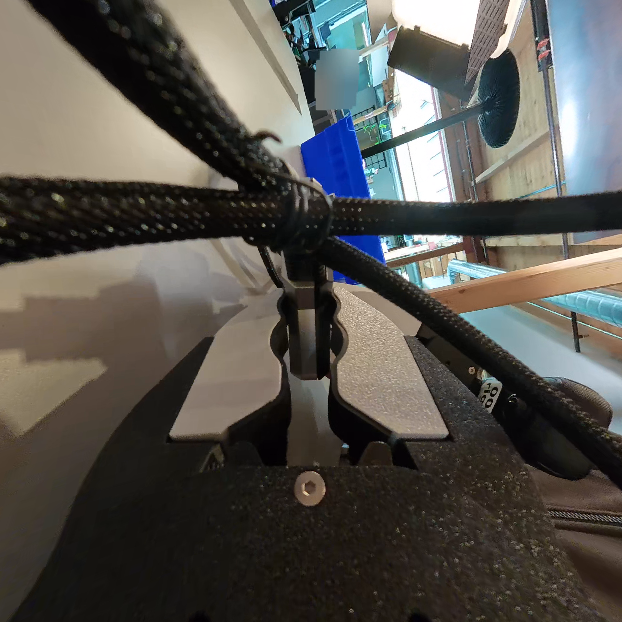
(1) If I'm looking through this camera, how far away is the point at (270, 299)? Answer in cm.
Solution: 11.5
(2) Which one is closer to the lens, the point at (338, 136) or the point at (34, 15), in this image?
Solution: point at (34, 15)
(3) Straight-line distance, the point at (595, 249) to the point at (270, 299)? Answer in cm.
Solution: 405.9
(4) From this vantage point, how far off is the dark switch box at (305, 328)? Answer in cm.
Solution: 10.9
